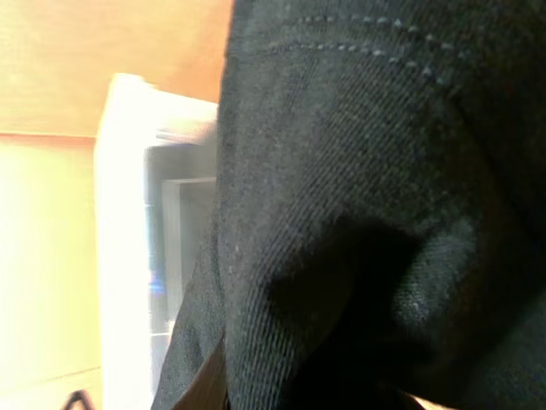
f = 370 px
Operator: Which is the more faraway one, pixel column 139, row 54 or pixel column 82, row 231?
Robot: Pixel column 82, row 231
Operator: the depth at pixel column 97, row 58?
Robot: 59.6 centimeters
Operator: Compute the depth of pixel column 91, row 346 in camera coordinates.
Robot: 104.6 centimeters
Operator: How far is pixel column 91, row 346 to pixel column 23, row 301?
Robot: 22.6 centimeters
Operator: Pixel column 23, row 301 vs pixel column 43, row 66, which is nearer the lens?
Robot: Pixel column 43, row 66
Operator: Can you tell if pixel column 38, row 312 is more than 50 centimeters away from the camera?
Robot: Yes
